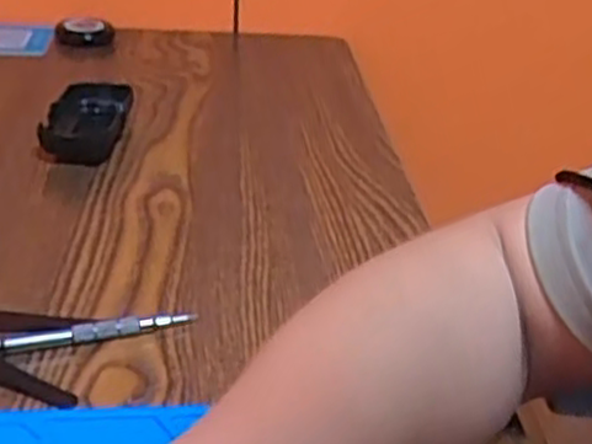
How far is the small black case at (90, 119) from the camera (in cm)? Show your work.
Edges: (38, 124), (126, 124)
True size ≈ 6.7 cm
Size in the image = 126 − 38 = 88 px
Focal length ≈ 880 px
Depth = focal length × true size / size in the image = 880 × 6.7 / 88 = 67.0 cm
